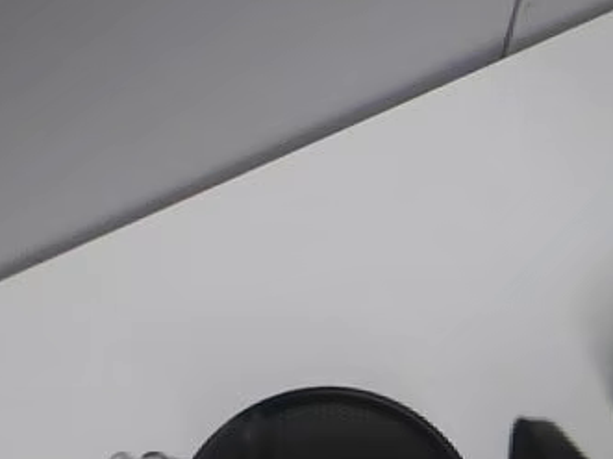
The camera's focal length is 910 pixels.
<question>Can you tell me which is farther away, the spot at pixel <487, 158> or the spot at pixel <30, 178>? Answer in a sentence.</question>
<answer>Between the spot at pixel <30, 178> and the spot at pixel <487, 158>, the one that lies farther from the camera is the spot at pixel <487, 158>.</answer>
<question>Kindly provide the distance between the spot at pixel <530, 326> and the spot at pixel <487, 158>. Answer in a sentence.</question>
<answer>Measured in 3D, the distance from the spot at pixel <530, 326> to the spot at pixel <487, 158> is 0.083 meters.</answer>
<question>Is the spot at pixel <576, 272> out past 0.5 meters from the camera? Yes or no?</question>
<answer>no</answer>
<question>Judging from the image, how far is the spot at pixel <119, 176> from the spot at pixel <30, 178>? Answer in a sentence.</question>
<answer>The Euclidean distance from the spot at pixel <119, 176> to the spot at pixel <30, 178> measures 0.036 meters.</answer>
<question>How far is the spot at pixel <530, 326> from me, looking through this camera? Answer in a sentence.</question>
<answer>Along the camera's viewing axis, the spot at pixel <530, 326> is 0.353 meters out.</answer>
